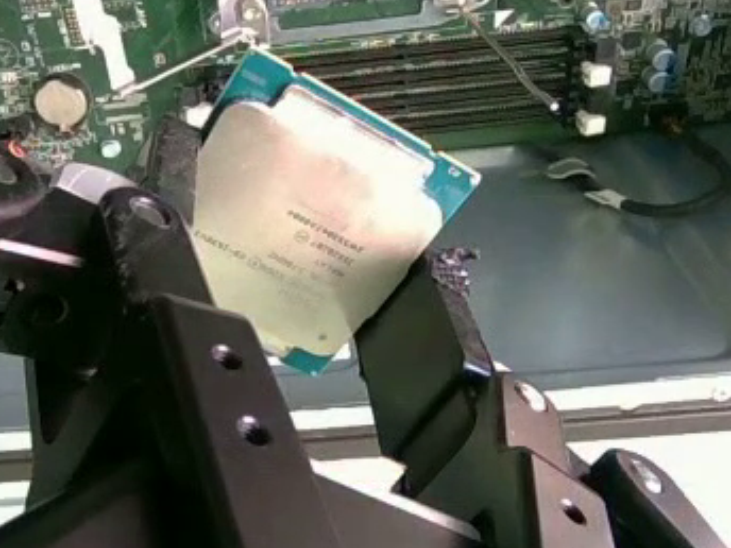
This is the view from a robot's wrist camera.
pixel x=519, y=109 distance to camera (inches): 13.4
pixel x=489, y=370 distance from lens (inches): 5.0
farther object (pixel x=715, y=495 | pixel x=200, y=389): pixel x=715, y=495
pixel x=281, y=527 vs pixel x=18, y=185 nearer: pixel x=281, y=527
pixel x=107, y=538 range from camera (inches): 2.6
